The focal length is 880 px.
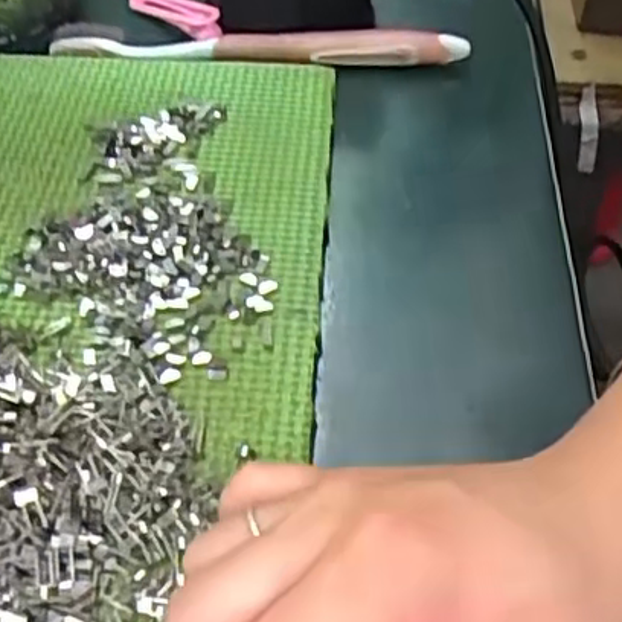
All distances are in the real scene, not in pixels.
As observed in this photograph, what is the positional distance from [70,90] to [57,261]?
0.365 ft

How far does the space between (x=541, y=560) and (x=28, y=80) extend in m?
0.317

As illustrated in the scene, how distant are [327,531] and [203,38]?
296 mm

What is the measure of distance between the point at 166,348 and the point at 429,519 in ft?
0.445

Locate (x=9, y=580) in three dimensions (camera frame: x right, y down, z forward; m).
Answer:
(-0.079, 0.071, 0.233)

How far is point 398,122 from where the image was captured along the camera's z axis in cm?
37.9

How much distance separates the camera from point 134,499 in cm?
25.0

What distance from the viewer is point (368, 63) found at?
1.318ft

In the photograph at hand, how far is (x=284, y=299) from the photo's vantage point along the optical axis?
30.4 centimetres

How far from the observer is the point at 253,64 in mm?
398

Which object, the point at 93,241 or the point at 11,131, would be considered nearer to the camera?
the point at 93,241

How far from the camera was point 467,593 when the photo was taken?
17.0 centimetres

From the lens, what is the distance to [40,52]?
0.413 metres

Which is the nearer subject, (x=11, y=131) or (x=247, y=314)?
(x=247, y=314)

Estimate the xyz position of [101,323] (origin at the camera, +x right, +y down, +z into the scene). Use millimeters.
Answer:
(-70, 4, 298)

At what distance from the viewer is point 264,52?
40.2 cm

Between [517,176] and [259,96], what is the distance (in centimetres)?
11.7

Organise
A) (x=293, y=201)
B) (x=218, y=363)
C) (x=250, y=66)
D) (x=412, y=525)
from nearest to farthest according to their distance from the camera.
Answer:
(x=412, y=525), (x=218, y=363), (x=293, y=201), (x=250, y=66)

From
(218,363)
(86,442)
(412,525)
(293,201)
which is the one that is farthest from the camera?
(293,201)

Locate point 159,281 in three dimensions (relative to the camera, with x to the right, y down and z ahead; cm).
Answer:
(-5.2, -1.0, 30.5)

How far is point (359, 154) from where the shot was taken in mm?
364

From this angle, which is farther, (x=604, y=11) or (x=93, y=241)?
(x=604, y=11)
